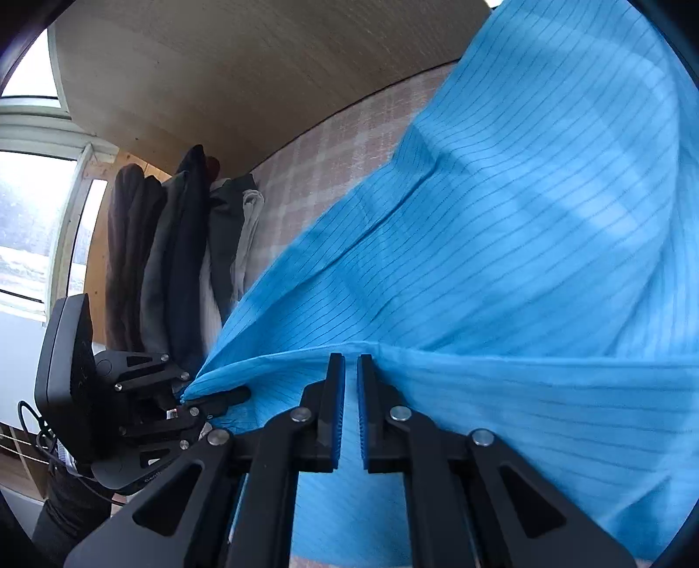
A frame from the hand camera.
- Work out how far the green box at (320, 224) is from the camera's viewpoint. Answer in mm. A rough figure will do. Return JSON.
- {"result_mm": null}
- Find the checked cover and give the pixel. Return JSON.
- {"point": [341, 149]}
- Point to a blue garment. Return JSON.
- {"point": [503, 245]}
